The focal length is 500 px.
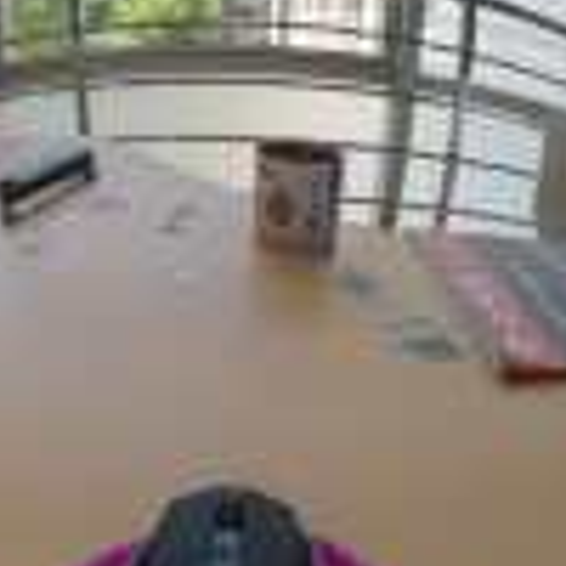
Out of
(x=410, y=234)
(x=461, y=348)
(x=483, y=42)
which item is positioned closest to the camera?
(x=461, y=348)

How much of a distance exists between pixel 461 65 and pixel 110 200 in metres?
1.48

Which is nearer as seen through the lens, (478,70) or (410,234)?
(410,234)

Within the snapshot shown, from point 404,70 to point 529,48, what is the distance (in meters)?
0.53

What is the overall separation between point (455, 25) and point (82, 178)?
149.2 cm

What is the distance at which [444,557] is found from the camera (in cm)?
18.9

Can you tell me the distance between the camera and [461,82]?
156.1 cm

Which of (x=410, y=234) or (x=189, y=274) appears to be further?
(x=410, y=234)

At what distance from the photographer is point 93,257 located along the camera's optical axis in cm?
39.1

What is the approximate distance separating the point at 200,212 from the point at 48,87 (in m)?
1.44

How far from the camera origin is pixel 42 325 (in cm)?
30.8

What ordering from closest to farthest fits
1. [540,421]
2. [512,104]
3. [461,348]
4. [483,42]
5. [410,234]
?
[540,421]
[461,348]
[410,234]
[483,42]
[512,104]

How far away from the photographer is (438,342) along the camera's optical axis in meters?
0.33

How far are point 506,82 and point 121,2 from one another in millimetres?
1380

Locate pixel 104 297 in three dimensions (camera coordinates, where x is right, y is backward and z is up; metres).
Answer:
(-0.127, -0.341, -0.008)

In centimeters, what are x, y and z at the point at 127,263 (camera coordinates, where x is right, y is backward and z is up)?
(-12.4, -38.6, 1.8)

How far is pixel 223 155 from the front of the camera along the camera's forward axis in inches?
67.80

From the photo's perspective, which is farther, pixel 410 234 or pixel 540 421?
pixel 410 234

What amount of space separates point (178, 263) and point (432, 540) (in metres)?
0.28

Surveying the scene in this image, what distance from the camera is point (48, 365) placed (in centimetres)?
27.4

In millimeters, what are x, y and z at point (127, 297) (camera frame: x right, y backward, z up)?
(-111, -343, -8)

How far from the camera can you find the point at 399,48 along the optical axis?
1.57 metres

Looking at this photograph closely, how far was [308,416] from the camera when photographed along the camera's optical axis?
0.851 feet
